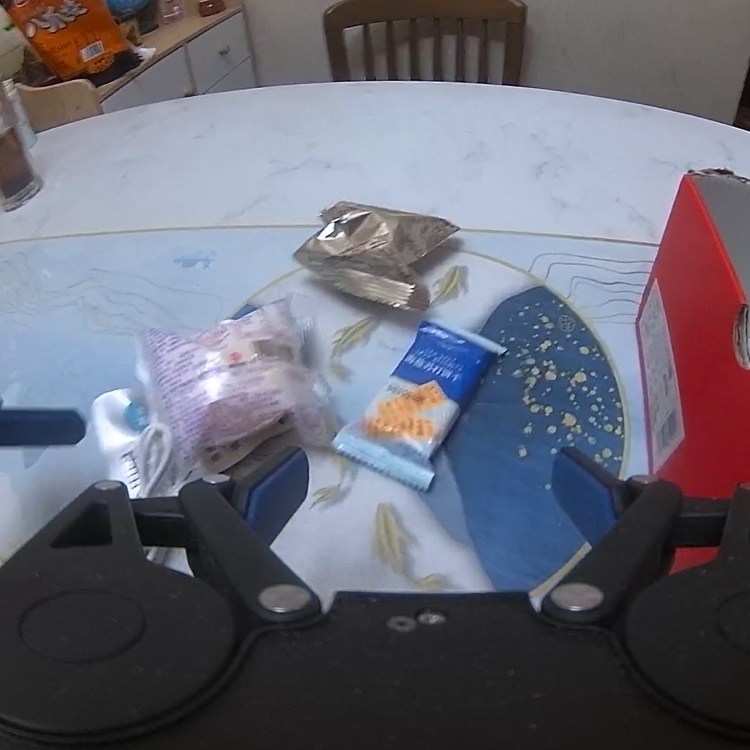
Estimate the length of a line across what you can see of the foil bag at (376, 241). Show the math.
Physical size ≈ 5.5 cm
Opposite edges: (357, 298), (387, 209)
Size in pixels = √((387 - 357)² + (298 - 209)²) = 94 px
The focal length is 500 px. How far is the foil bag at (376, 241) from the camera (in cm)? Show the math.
Distance = focal length · physical size / size in pixels = 500 · 5.5 / 94 = 29.3 cm
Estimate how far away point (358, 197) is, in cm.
38.3
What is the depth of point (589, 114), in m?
0.491
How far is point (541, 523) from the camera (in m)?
0.214
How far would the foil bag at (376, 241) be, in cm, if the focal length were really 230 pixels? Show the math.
Distance = focal length · physical size / size in pixels = 230 · 5.5 / 94 = 13.5 cm
